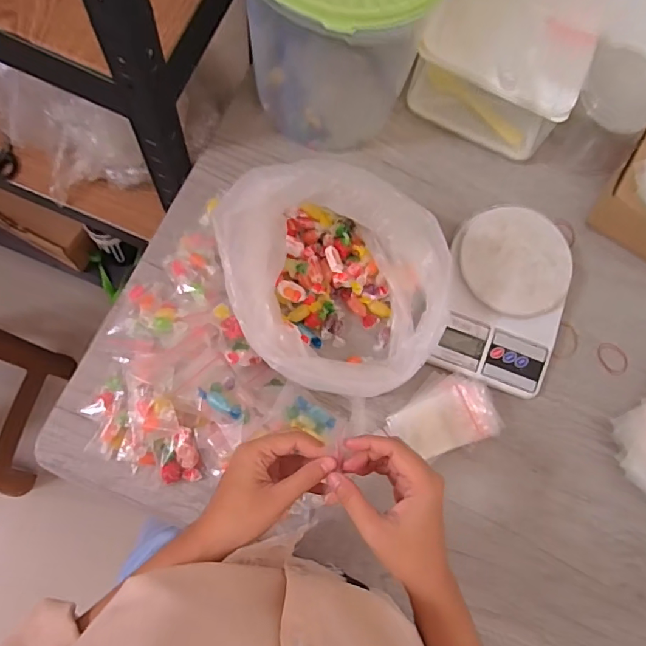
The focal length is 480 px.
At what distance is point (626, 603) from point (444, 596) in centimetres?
31.9

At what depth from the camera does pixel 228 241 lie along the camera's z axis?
47.5 cm

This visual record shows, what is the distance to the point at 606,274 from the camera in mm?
606

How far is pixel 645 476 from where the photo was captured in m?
0.514

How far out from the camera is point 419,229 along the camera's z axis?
466 mm

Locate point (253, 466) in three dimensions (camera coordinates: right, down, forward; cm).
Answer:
(-5.0, 10.6, 33.4)

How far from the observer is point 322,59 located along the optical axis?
0.659 metres

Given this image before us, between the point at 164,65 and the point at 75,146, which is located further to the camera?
the point at 75,146

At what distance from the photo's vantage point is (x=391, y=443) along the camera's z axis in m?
0.338

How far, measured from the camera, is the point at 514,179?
66.0 centimetres

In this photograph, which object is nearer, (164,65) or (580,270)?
(164,65)

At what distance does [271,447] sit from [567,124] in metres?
0.560

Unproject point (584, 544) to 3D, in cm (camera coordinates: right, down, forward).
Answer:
(29.4, 24.9, 49.3)

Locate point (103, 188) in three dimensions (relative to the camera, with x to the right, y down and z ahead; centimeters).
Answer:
(-38.3, -22.2, 90.2)

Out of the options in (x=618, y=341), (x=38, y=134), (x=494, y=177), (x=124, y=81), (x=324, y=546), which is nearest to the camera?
(x=324, y=546)

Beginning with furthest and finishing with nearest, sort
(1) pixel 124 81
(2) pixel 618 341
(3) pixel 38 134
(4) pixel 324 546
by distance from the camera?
(3) pixel 38 134 > (2) pixel 618 341 > (1) pixel 124 81 > (4) pixel 324 546

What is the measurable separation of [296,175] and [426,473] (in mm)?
275

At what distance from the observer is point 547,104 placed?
572 millimetres

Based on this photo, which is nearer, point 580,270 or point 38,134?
point 580,270

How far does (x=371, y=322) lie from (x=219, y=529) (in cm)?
30.9

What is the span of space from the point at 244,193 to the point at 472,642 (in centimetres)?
40.9

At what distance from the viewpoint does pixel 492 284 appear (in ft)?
1.857

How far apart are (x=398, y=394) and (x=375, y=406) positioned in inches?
1.17
